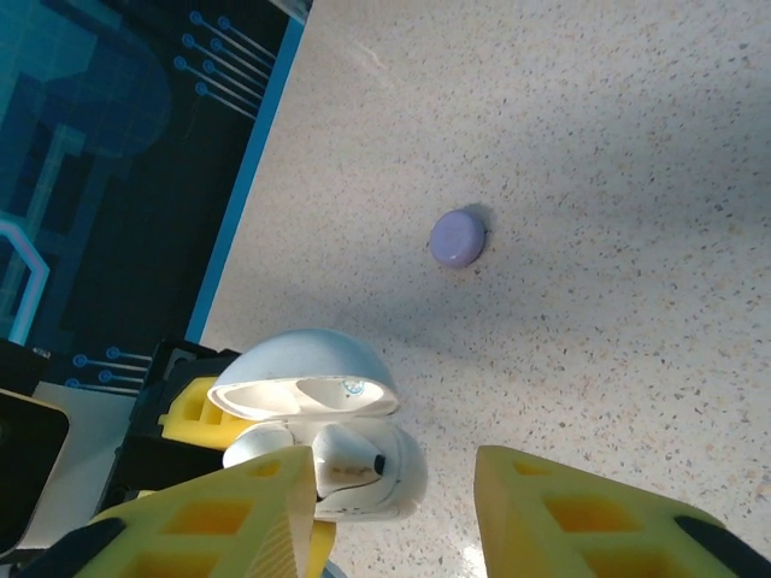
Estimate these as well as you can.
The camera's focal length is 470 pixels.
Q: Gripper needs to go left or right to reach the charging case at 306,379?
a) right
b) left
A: b
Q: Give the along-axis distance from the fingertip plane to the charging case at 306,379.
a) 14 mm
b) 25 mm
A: a
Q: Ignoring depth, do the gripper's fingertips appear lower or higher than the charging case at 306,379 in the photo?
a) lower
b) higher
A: a
